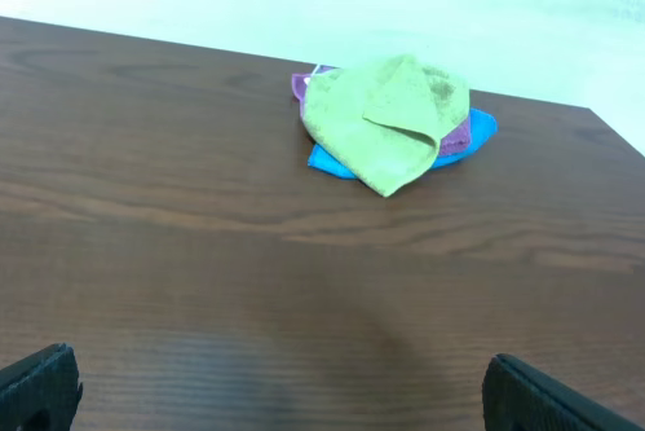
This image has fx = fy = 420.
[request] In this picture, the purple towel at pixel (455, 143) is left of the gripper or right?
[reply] Right, as far as I can tell.
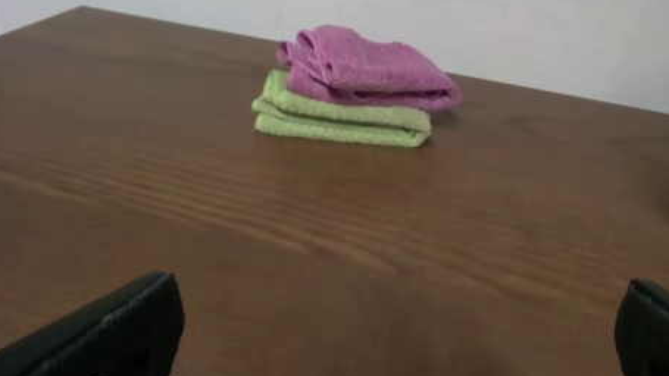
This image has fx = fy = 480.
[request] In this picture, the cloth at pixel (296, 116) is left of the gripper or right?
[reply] Left, as far as I can tell.
